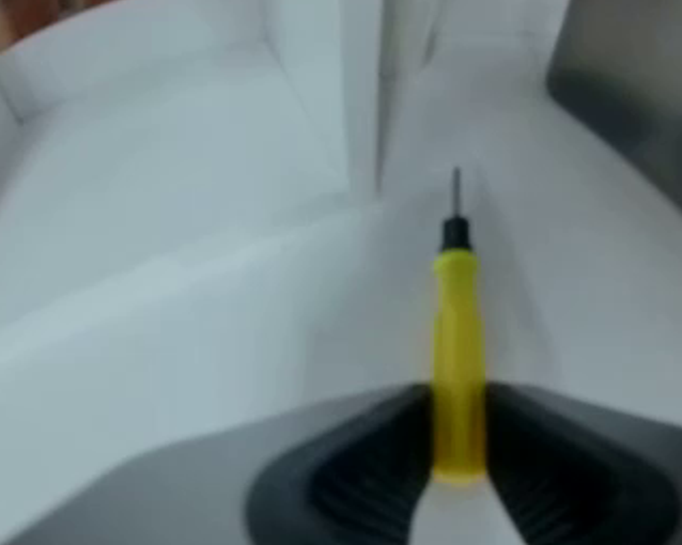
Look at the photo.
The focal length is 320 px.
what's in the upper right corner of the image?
a smooth grey object, partly cut off
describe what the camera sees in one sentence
A gripper's two dark fingers are holding a small yellow-handled screwdriver, tip pointing away, over a white surface with white panels and a grey object at the upper right.
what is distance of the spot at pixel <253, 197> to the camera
About 16.8cm.
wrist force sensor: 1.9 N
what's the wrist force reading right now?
The wrist force sensor reads 1.9 N.
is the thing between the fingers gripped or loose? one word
Gripped
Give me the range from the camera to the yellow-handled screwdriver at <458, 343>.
About 10.8cm from the camera.
